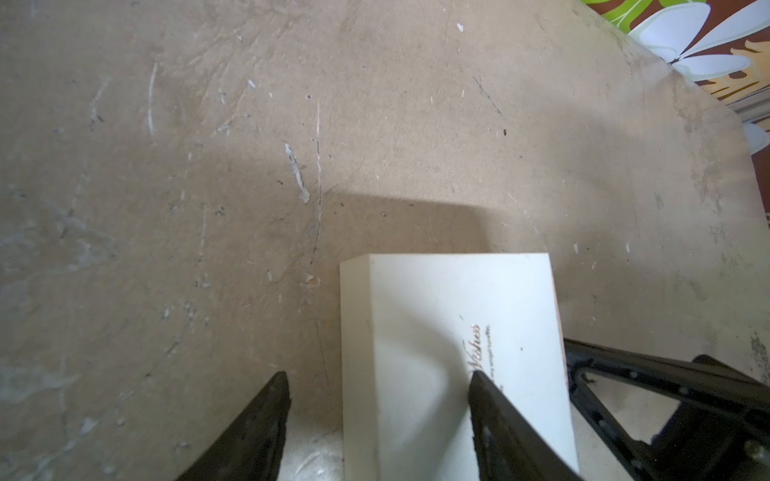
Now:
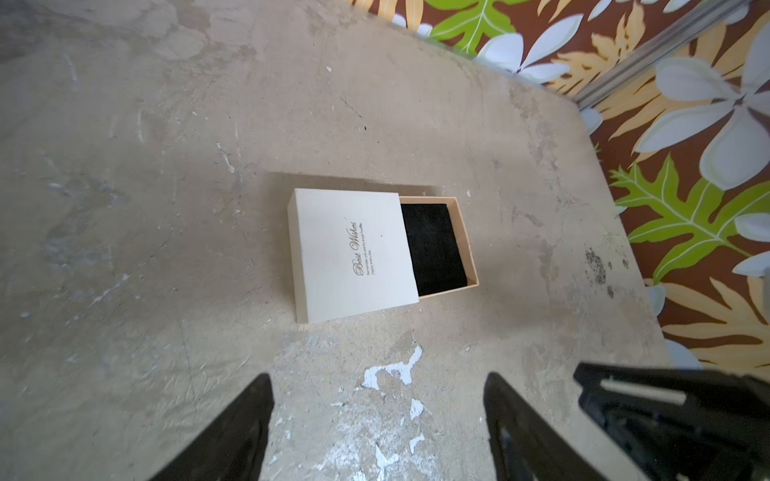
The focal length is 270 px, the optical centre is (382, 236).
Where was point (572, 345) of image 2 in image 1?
out of view
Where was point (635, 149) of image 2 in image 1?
out of view
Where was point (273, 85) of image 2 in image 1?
[380, 46]
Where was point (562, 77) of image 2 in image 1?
[730, 76]
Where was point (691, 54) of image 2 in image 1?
out of view
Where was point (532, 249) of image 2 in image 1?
[696, 336]
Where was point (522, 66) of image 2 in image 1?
[683, 55]
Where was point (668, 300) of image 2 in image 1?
out of view
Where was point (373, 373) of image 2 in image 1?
out of view
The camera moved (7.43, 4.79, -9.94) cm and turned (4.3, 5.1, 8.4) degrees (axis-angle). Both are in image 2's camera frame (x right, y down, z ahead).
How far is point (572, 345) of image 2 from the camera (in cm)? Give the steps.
In image 1: out of view, so can't triangulate
Depth ≈ 35.3 cm
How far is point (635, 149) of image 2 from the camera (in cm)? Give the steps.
In image 1: out of view, so can't triangulate
Depth ≈ 57.1 cm
